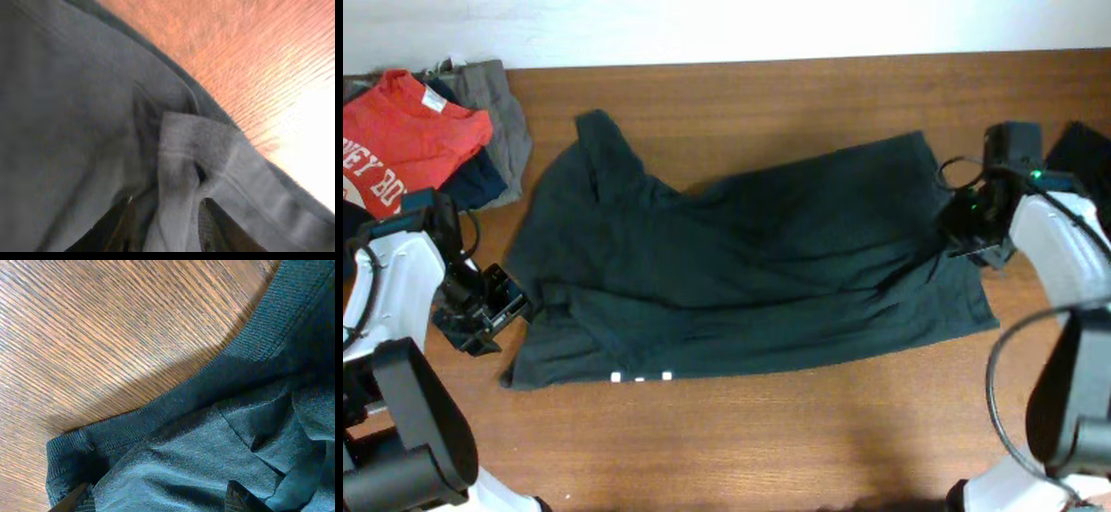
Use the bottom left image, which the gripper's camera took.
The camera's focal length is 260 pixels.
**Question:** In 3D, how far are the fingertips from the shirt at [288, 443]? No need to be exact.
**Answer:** Something like 80 mm.

